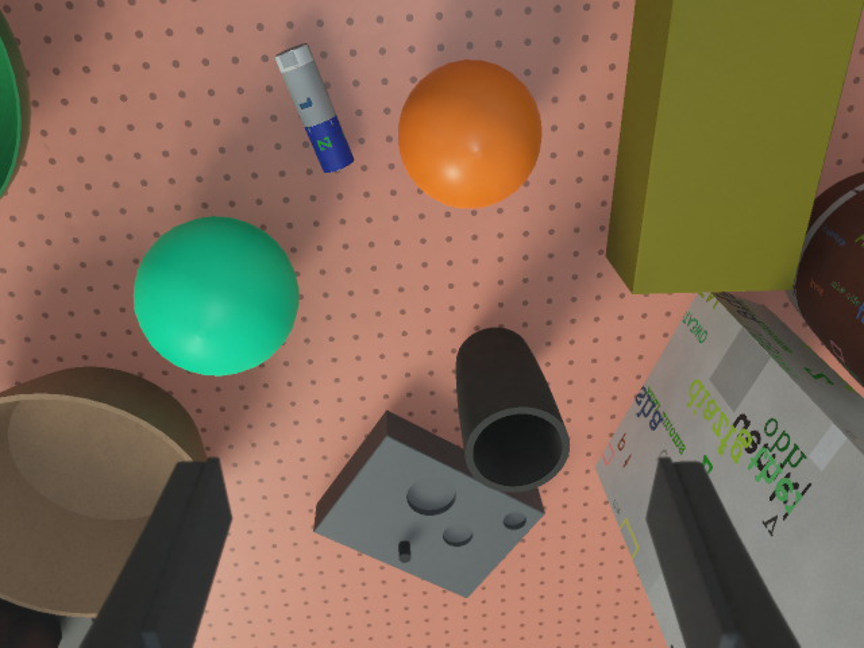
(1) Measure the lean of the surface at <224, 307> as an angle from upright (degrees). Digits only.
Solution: 67
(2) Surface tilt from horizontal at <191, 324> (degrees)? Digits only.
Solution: 9
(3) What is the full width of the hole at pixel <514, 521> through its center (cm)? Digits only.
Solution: 1.3
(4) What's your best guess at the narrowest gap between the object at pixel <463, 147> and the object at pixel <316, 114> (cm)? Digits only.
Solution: 2.4
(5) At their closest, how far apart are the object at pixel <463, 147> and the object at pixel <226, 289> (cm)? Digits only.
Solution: 6.2
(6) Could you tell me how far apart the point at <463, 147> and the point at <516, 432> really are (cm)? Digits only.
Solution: 14.4
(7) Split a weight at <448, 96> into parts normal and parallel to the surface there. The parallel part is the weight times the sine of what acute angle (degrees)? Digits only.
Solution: 49
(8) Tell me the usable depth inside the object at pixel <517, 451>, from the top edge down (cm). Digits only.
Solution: 7.0
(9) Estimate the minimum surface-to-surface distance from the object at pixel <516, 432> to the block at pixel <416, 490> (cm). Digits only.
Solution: 3.3
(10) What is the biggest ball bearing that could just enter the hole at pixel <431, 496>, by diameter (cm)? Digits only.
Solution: 2.6
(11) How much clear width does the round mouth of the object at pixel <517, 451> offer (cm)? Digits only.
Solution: 3.8
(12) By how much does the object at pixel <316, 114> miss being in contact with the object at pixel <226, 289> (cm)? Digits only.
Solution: 3.5
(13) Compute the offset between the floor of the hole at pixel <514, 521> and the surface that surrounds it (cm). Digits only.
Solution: 0.4
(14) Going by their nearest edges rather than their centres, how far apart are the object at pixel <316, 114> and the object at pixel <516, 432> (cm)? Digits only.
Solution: 10.3
